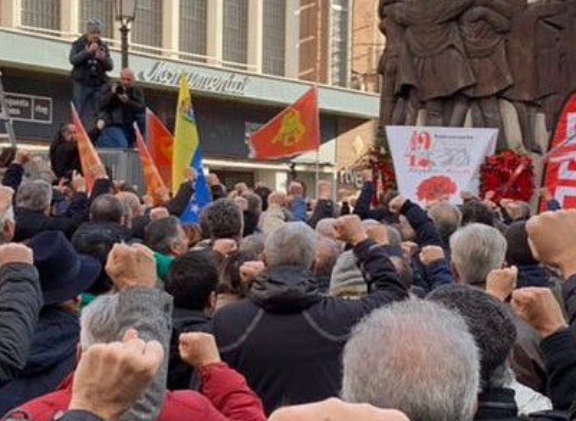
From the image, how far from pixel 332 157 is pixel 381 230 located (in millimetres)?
31978

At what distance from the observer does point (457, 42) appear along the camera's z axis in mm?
21449

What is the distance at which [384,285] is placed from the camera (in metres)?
5.96

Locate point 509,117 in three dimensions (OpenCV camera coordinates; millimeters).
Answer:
(3334, -1405, 21167)

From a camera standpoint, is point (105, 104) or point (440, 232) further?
point (105, 104)

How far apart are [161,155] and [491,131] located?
11.2ft

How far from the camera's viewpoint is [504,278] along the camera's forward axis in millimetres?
5075

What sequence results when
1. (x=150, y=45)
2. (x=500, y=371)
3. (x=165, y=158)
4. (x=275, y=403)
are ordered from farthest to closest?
1. (x=150, y=45)
2. (x=165, y=158)
3. (x=275, y=403)
4. (x=500, y=371)

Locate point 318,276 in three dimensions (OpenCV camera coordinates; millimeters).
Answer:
(158, 346, 7338)

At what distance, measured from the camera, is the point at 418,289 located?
705 cm

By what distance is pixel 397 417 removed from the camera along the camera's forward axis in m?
1.44

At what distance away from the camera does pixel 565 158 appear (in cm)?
1507

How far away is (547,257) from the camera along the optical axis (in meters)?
3.04

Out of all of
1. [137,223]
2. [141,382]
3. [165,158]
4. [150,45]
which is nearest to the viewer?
[141,382]

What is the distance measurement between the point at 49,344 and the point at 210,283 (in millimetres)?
693

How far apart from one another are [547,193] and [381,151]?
20.9 ft

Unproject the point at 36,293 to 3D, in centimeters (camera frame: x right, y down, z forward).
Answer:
(-90, 30, 503)

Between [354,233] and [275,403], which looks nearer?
[275,403]

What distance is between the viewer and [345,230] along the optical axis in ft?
22.1

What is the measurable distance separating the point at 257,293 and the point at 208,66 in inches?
1138

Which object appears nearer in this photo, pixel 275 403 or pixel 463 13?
pixel 275 403

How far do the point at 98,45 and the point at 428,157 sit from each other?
11.9 ft

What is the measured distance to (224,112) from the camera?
35481 mm
